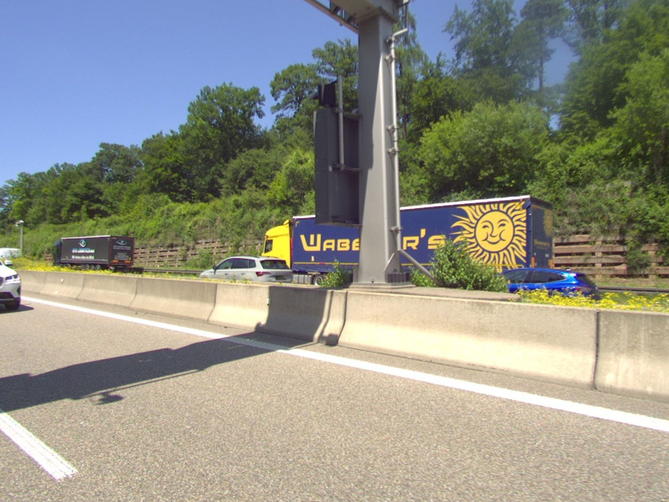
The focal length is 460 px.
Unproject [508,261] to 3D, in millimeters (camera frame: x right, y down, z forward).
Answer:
(6803, 406, 18189)

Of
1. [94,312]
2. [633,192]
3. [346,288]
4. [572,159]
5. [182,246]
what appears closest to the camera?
[346,288]

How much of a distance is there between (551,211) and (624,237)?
35.1 ft

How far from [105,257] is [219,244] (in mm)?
11927

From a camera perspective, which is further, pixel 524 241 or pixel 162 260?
pixel 162 260

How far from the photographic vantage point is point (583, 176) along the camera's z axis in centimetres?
2707

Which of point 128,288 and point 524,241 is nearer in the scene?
point 128,288

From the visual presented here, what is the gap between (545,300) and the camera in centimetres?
618

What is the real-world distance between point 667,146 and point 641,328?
25.5 meters

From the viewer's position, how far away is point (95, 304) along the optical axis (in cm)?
1298

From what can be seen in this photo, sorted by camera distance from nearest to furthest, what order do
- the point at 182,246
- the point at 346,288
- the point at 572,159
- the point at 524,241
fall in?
the point at 346,288 → the point at 524,241 → the point at 572,159 → the point at 182,246

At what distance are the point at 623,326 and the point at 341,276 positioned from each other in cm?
556

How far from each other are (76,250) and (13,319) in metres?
46.6

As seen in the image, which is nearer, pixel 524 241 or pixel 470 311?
pixel 470 311

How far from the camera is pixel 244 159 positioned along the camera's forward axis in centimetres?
7511

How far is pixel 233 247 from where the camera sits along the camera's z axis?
4664 cm

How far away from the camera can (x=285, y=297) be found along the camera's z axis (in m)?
8.17

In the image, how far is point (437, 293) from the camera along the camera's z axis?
673 centimetres

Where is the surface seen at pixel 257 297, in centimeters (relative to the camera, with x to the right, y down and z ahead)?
(-146, 85, 867)

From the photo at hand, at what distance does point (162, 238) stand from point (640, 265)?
49.4m

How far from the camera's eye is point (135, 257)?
46787mm

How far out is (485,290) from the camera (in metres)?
7.63

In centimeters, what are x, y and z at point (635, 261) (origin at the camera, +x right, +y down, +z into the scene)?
(1548, 52, 2411)
